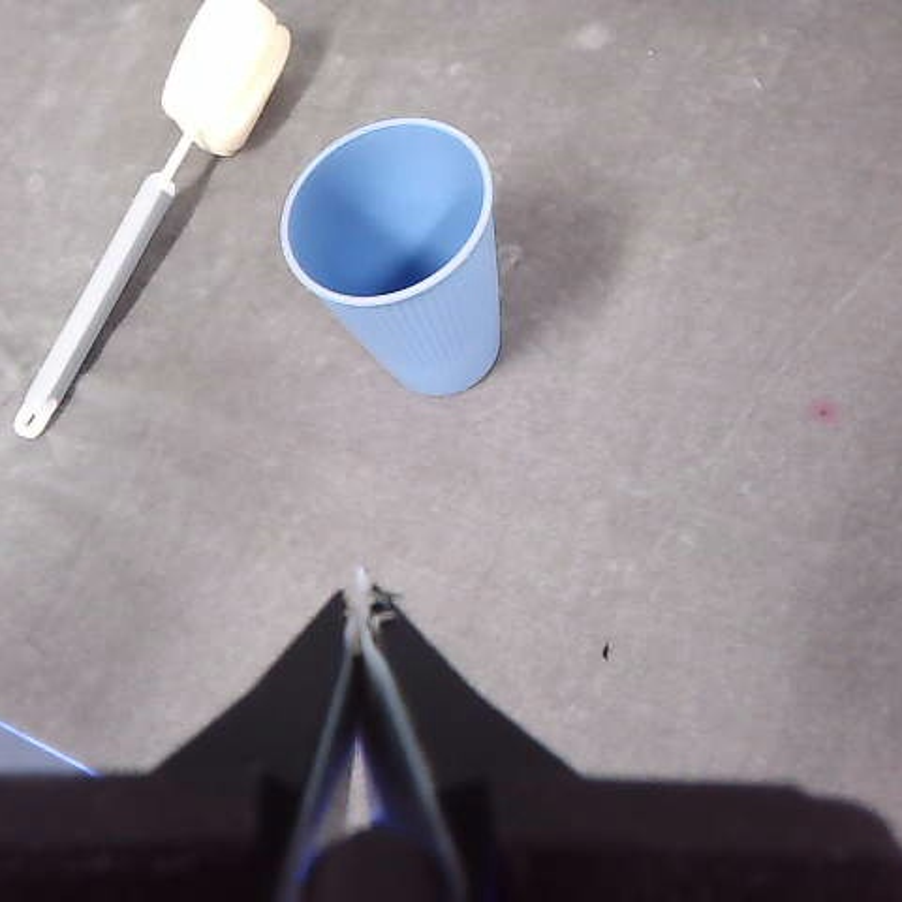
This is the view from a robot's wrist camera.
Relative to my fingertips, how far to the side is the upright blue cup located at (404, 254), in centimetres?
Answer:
2 to the right
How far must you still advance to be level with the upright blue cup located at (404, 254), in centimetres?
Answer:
28
